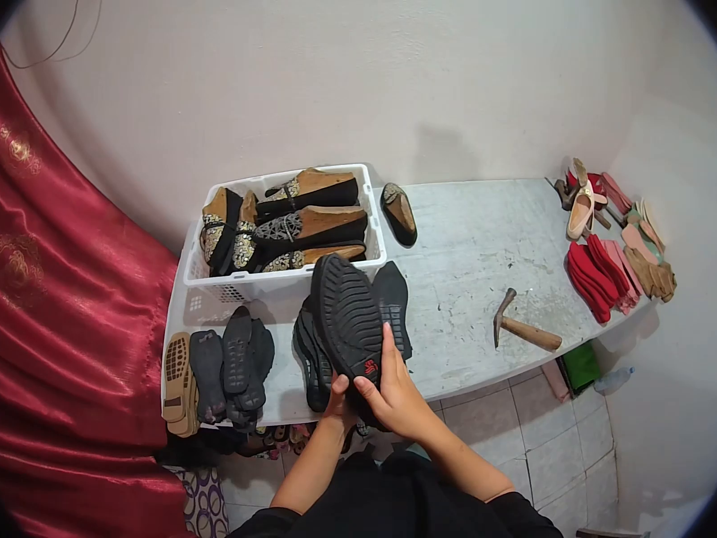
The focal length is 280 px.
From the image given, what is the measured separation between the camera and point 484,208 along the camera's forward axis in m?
0.857

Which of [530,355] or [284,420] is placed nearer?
[284,420]

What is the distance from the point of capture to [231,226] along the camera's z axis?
0.589 m

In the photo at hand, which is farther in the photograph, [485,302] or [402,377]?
[485,302]

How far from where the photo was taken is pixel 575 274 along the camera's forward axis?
0.673 m

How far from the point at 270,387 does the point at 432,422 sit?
415 mm

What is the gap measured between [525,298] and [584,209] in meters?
0.495

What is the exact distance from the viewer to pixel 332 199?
639mm

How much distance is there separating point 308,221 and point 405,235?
0.308m

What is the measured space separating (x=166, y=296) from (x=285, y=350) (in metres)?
0.481

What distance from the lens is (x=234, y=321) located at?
0.607 meters

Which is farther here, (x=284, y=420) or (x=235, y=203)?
(x=235, y=203)

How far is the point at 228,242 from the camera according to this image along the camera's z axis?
59.4 centimetres

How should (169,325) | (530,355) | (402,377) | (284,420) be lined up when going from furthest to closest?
(169,325)
(530,355)
(284,420)
(402,377)

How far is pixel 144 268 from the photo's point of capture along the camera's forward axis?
2.228 feet

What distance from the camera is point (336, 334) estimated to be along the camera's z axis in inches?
12.58

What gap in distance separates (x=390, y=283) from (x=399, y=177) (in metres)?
0.410

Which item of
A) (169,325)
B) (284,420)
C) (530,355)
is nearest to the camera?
(284,420)

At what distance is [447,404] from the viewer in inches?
46.41

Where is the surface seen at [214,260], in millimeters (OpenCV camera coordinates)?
(-342, -19, 592)

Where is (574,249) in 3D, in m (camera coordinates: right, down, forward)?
(0.704, -0.061, 0.694)

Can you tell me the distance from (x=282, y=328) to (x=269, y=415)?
217 mm

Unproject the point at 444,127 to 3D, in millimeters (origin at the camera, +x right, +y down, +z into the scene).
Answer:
(262, -426, 728)
